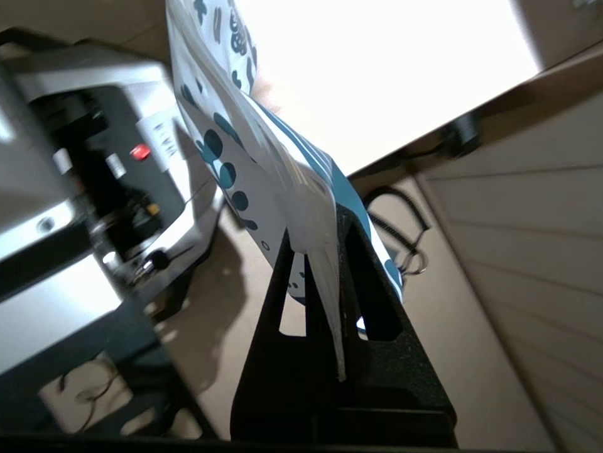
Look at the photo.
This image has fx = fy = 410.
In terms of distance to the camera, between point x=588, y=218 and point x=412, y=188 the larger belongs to point x=412, y=188.
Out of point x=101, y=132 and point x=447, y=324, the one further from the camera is point x=447, y=324.
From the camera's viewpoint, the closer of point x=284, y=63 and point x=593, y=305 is point x=284, y=63.
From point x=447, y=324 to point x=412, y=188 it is 43.4 centimetres.
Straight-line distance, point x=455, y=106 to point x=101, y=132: 68.2 centimetres.
